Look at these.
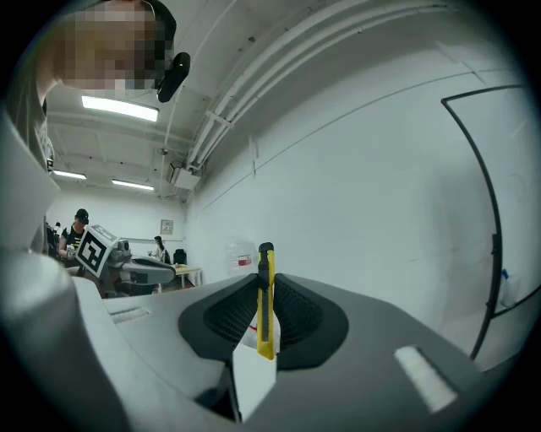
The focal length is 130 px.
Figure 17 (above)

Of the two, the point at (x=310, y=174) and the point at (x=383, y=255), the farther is the point at (x=310, y=174).
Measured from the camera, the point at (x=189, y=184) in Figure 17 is 294.0 centimetres away.
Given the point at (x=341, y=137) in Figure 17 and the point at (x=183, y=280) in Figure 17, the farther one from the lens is the point at (x=183, y=280) in Figure 17.
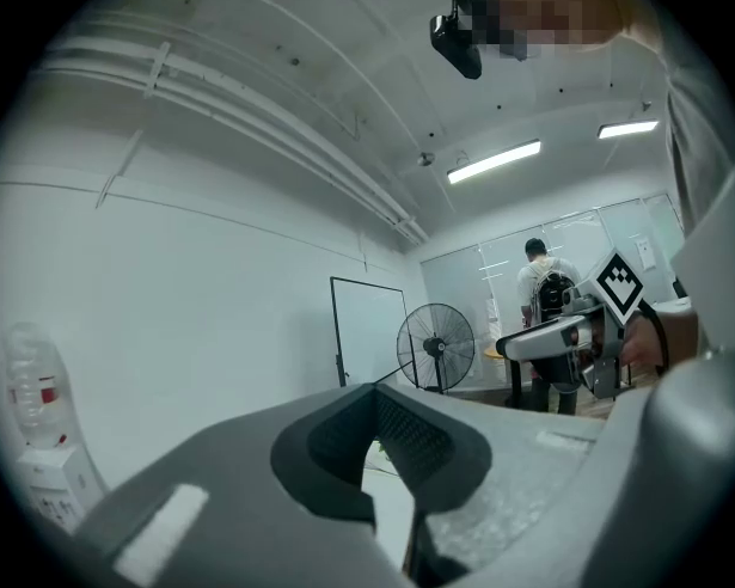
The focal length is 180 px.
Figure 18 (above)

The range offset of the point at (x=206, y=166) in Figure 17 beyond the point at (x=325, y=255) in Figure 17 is 214.2 centimetres.
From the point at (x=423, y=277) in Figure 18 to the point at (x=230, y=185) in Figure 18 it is 283.9 centimetres.
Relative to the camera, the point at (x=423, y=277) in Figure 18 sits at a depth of 299.3 centimetres.
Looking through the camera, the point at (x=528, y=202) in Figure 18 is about 206.9 centimetres away.
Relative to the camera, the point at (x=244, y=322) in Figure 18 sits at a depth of 99.7 centimetres.
